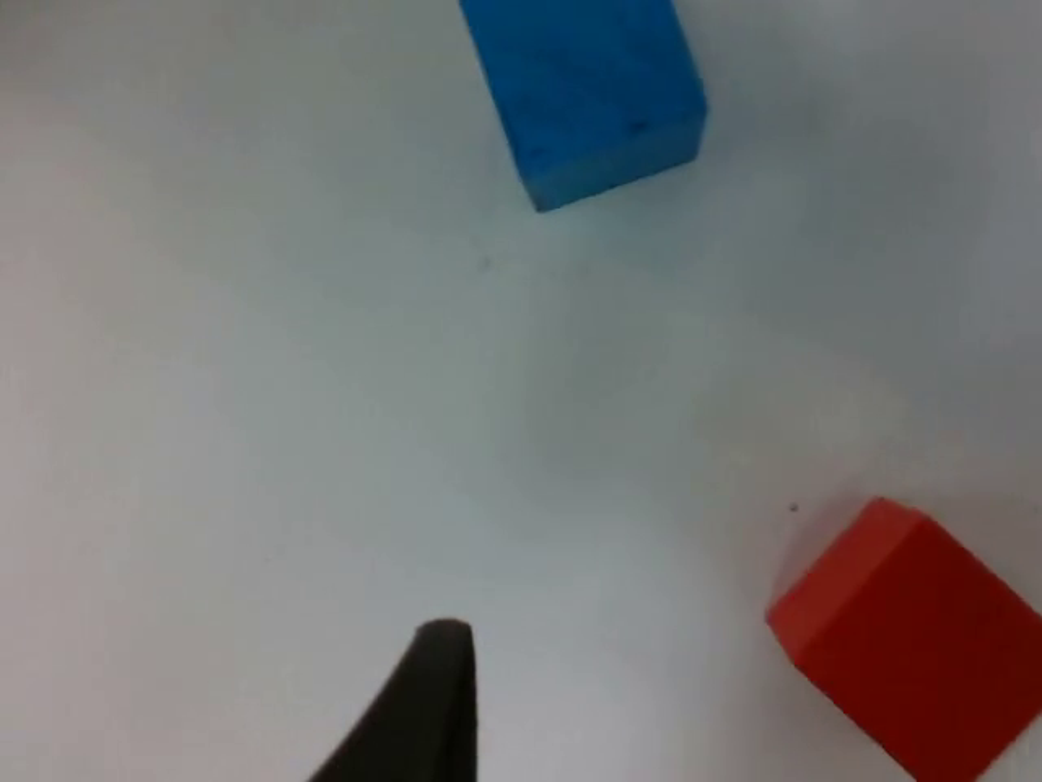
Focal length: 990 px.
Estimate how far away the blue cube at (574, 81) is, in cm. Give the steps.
Physical span ≈ 4.9 cm
Edge pixels: (497, 108), (688, 42)
Span in the image = sqrt((688 - 497)^2 + (108 - 42)^2) = 202 px
Depth = focal length * physical span / span in the image = 990 * 4.9 / 202 = 24.0 cm
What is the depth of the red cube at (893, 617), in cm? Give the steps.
Physical span ≈ 6.5 cm
Edge pixels: (822, 550), (1017, 735)
Span in the image = sqrt((1017 - 822)^2 + (735 - 550)^2) = 269 px
Depth = focal length * physical span / span in the image = 990 * 6.5 / 269 = 23.9 cm
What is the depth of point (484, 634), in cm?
29.1
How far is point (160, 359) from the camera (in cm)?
30.4
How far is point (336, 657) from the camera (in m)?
0.30
